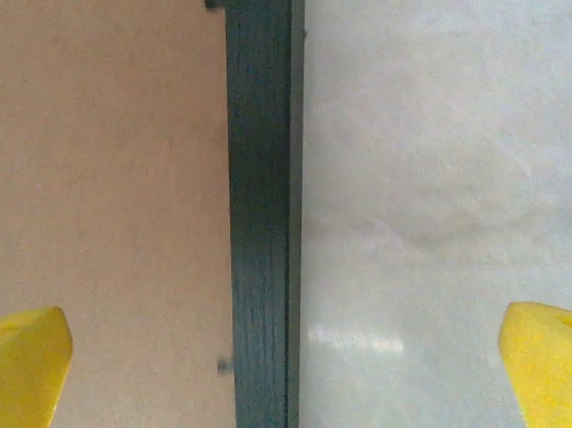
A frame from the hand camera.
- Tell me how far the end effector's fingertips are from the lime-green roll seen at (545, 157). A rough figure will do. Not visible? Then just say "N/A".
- N/A
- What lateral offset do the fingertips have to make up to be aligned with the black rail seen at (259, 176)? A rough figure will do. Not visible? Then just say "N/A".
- left 7 millimeters
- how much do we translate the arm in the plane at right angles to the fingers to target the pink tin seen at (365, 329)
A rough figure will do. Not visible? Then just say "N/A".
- N/A
